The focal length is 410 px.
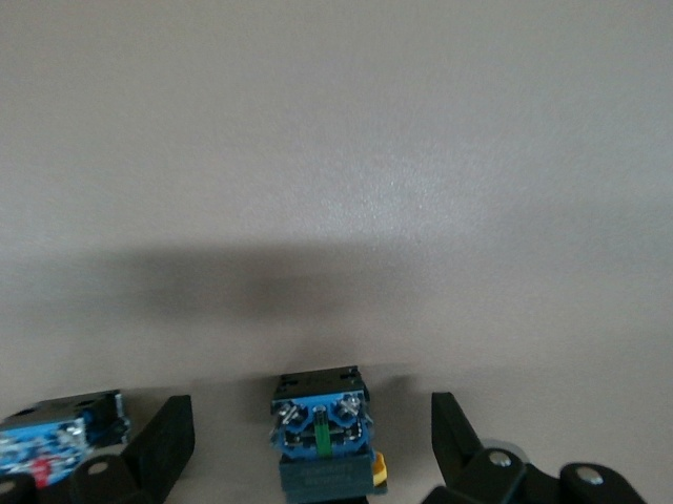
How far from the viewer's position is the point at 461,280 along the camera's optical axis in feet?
0.564

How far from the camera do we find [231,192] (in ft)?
0.545

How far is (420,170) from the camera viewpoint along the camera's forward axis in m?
0.169

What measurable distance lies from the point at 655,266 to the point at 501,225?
72 mm

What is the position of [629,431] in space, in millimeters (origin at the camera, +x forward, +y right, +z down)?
(178, 128, 78)

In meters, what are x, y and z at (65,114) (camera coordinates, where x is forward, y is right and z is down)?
(0.162, -0.110, -0.056)

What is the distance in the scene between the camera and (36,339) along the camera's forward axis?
165 mm

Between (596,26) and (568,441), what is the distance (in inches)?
7.03

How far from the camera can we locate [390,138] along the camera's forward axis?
0.551ft

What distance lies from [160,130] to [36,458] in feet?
0.423

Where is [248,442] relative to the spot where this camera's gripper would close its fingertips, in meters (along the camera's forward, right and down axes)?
(0.007, -0.027, 0.020)

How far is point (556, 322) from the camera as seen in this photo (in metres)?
0.174

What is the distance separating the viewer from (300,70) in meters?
0.165

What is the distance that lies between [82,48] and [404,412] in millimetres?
199

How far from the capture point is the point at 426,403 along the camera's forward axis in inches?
6.84

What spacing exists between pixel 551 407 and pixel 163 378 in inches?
6.55

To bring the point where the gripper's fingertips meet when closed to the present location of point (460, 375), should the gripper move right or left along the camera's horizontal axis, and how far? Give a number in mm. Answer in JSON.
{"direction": "right", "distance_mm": 63}

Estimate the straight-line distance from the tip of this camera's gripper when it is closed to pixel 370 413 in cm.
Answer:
2.7

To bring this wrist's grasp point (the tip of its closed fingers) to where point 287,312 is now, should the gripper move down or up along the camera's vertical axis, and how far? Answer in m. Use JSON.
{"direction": "up", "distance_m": 0.035}

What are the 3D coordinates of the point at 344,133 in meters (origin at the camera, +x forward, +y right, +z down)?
(0.167, 0.002, -0.049)

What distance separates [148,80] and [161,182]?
1.62 inches

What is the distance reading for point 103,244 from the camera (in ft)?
0.540
